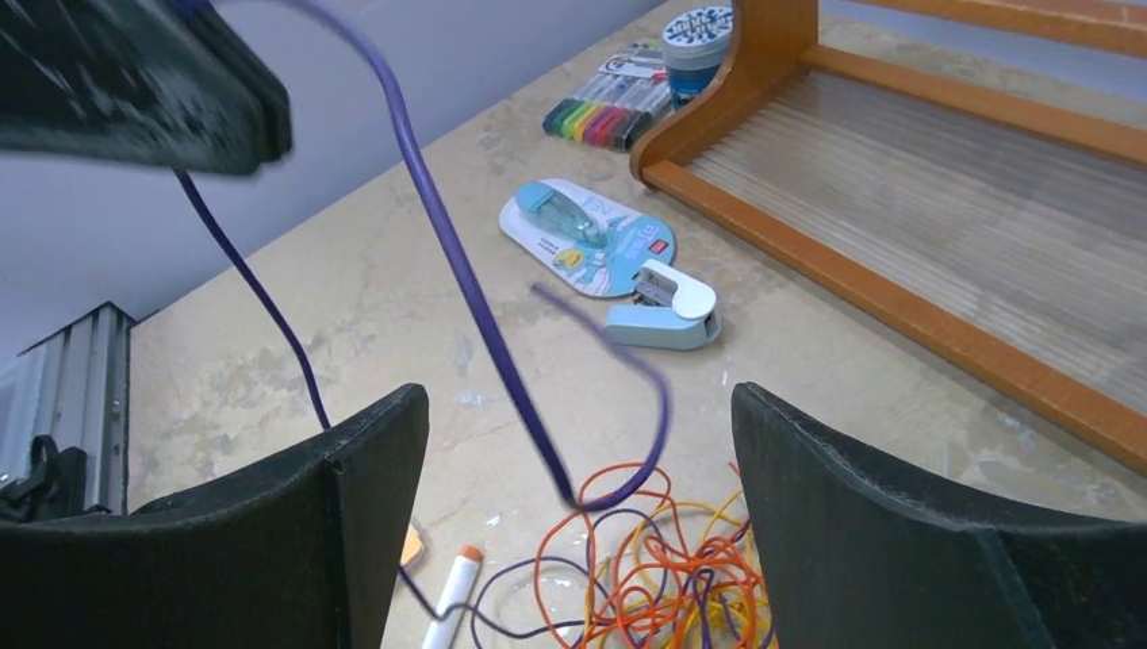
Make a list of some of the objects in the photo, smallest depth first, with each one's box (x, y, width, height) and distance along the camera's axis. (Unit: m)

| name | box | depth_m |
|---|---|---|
| white marker | [422, 545, 61, 104] | 0.301 |
| wooden rack | [630, 0, 517, 473] | 0.337 |
| blue plastic jar | [661, 5, 72, 105] | 0.436 |
| colored marker pack | [542, 43, 129, 108] | 0.525 |

